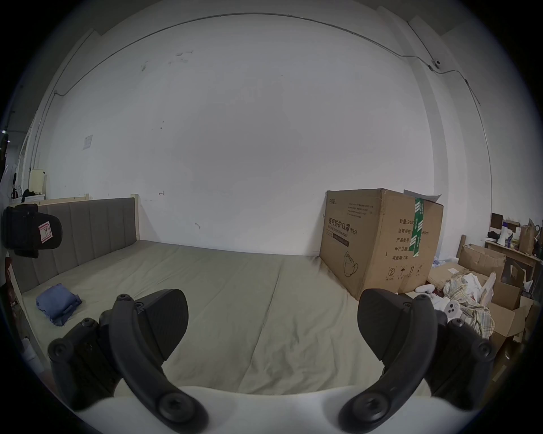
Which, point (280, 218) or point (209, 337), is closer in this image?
point (209, 337)

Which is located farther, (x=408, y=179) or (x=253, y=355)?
(x=408, y=179)

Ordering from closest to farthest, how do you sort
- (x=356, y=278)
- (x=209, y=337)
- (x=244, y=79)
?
(x=209, y=337) → (x=356, y=278) → (x=244, y=79)

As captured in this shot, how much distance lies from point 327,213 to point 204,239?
2.995ft

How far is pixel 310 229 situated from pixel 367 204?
564mm

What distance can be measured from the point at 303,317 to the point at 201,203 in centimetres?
96.5

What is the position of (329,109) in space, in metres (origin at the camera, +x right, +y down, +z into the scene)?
(0.459, -0.860, 1.042)

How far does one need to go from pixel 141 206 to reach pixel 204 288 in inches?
38.80

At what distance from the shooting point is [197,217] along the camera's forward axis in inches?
42.91

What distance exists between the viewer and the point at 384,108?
105.7 centimetres

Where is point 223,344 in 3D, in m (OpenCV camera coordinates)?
(-0.132, 0.350, 0.341)

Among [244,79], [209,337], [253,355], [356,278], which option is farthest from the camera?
[244,79]

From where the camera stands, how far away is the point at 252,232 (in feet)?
3.71

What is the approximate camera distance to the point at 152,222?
106.6 cm

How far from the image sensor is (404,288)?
58.5cm

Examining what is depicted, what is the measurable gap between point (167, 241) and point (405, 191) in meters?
1.57

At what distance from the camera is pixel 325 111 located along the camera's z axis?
1043 millimetres

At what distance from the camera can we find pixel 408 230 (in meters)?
0.55

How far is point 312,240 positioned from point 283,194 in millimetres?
405

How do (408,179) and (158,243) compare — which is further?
(408,179)

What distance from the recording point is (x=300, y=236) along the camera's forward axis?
3.795 ft

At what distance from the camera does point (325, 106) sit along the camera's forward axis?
1036mm

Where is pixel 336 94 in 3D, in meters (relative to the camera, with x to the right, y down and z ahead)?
(0.547, -1.033, 1.024)
